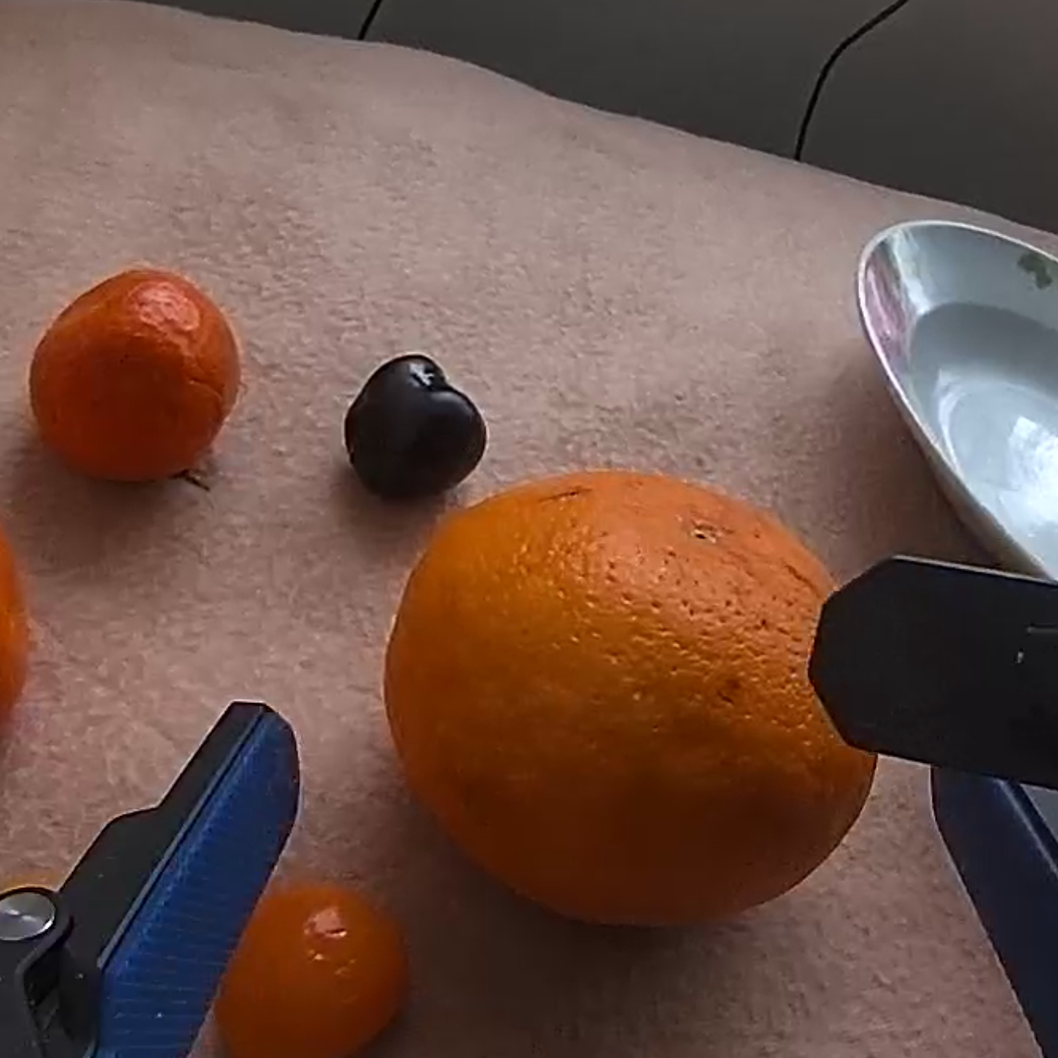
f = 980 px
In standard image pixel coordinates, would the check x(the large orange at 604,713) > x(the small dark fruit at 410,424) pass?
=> yes
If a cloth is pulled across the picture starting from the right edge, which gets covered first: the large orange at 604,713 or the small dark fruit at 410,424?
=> the large orange
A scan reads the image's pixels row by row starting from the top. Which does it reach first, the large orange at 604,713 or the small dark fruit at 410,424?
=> the small dark fruit
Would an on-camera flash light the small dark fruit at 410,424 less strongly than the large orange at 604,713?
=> yes
